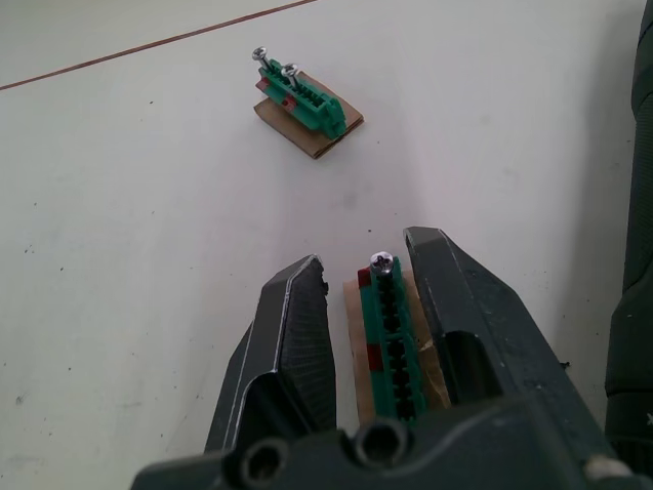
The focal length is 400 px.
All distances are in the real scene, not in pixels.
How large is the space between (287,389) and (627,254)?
85 mm

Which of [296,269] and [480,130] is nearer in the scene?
[296,269]

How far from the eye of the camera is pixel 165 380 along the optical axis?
0.359 ft

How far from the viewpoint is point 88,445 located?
10.9 cm

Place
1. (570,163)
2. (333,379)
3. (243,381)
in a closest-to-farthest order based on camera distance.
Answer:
(243,381) → (333,379) → (570,163)

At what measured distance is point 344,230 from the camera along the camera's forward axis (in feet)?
0.411

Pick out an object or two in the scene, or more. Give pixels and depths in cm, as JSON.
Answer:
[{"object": "green screw strip", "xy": [394, 342], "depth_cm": 9.7}]

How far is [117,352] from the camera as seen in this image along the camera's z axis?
0.121 meters

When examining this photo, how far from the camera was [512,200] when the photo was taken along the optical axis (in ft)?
0.401

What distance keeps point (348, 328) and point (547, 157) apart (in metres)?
0.085

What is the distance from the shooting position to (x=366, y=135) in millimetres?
143

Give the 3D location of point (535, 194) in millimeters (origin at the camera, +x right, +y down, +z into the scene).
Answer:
(65, -16, 122)

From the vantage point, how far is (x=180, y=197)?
13.9cm

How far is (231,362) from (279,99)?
10.2cm

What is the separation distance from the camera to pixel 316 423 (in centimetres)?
6.9

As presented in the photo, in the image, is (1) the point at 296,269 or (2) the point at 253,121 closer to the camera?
(1) the point at 296,269

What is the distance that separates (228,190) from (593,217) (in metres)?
0.115

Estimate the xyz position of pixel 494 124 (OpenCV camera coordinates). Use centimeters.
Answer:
(5.9, -4.2, 13.8)
